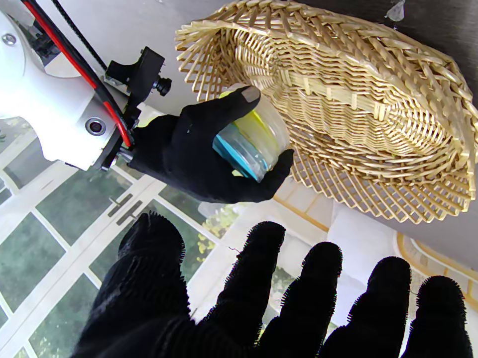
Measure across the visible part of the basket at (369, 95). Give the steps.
Real size ≈ 24.7 cm
Edge pixels: (182, 28), (474, 167)
Size in the image = sqrt((474 - 182)^2 + (167 - 28)^2) = 323 px
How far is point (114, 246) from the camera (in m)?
0.605
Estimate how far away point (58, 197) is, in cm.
70.1
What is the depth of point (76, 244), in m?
0.624
